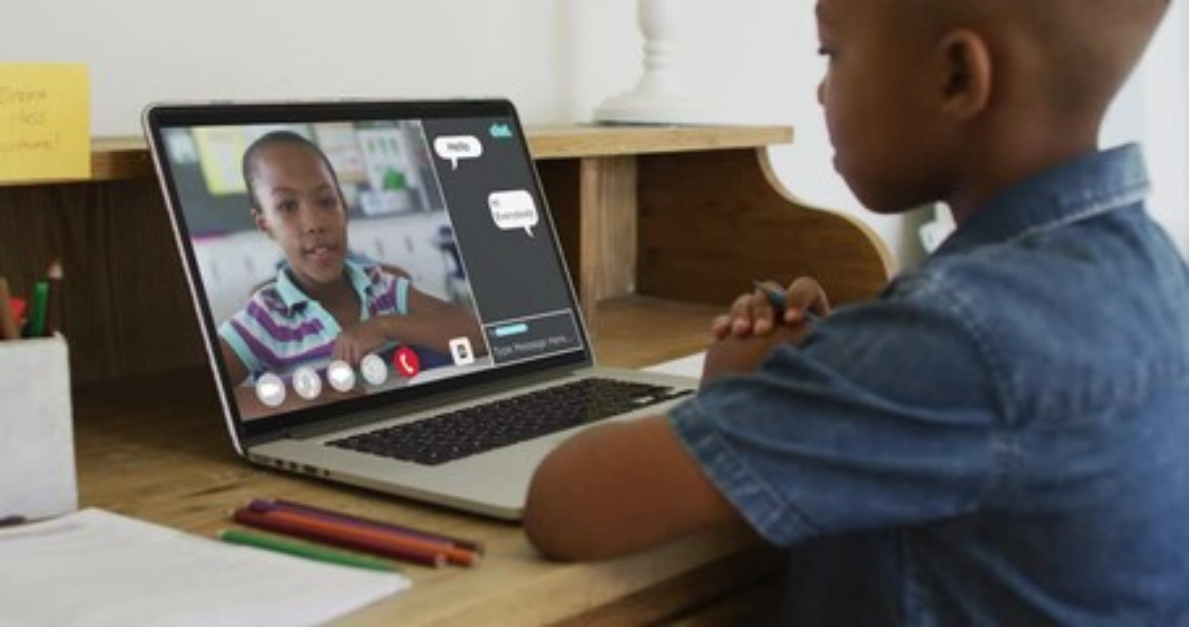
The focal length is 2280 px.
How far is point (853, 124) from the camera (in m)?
1.44
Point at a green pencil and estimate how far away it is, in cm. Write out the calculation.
Pixel: (307, 549)
Edges: (220, 534), (398, 568)
Apparent size = sqrt((398 - 220)**2 + (568 - 534)**2) = 181 px
Real size ~ 10.9 cm
Depth = focal length * real size / apparent size = 2280 * 10.9 / 181 = 137.3 cm
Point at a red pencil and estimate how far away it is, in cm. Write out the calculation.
Pixel: (356, 536)
Edges: (236, 513), (474, 562)
Apparent size = sqrt((474 - 236)**2 + (562 - 513)**2) = 243 px
Real size ~ 14.5 cm
Depth = focal length * real size / apparent size = 2280 * 14.5 / 243 = 136.0 cm
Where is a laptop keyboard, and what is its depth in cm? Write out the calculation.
Pixel: (508, 421)
Edges: (330, 445), (691, 390)
Apparent size = sqrt((691 - 330)**2 + (445 - 390)**2) = 365 px
Real size ~ 26.3 cm
Depth = focal length * real size / apparent size = 2280 * 26.3 / 365 = 164.3 cm
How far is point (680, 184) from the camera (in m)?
2.36
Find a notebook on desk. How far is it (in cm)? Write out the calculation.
Pixel: (385, 293)
Edges: (155, 105), (568, 434)
Apparent size = sqrt((568 - 155)**2 + (434 - 105)**2) = 528 px
Real size ~ 39.7 cm
Depth = focal length * real size / apparent size = 2280 * 39.7 / 528 = 171.4 cm
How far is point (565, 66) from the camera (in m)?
2.38
